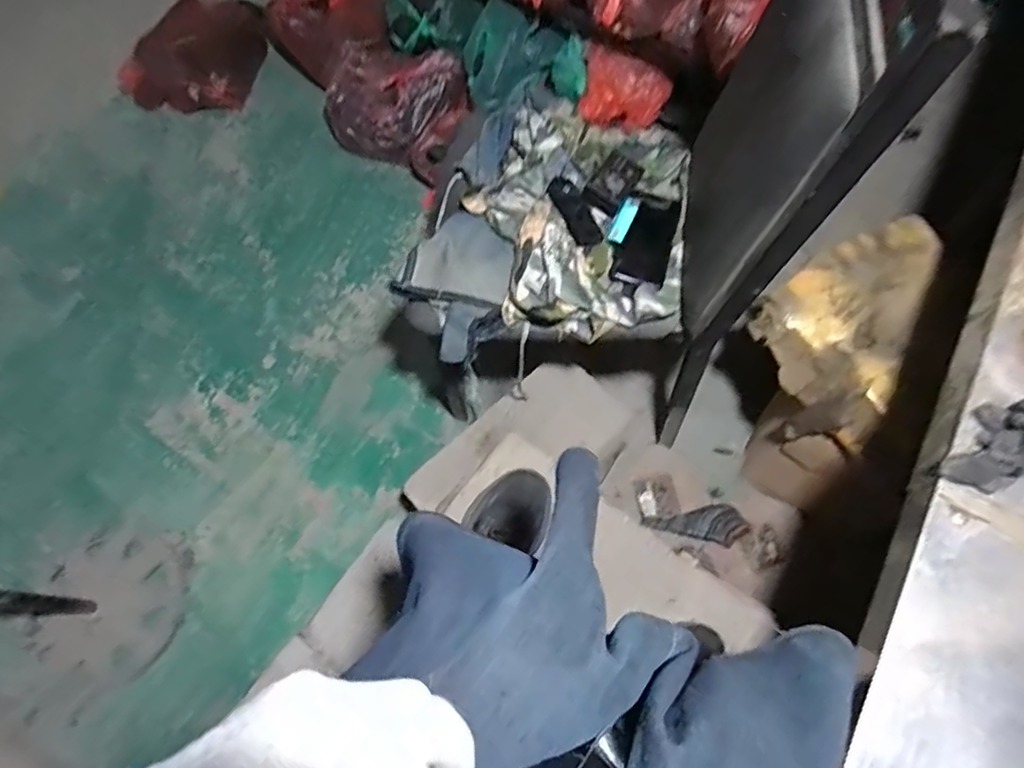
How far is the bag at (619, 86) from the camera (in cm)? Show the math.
Opposite edges: (586, 56), (672, 88)
Real span ≈ 20.6 cm
Span in the image = √((672 − 586)² + (88 − 56)²) = 92 px
Focal length ≈ 590 px
Distance = focal length × real span / span in the image = 590 × 20.6 / 92 = 132.1 cm
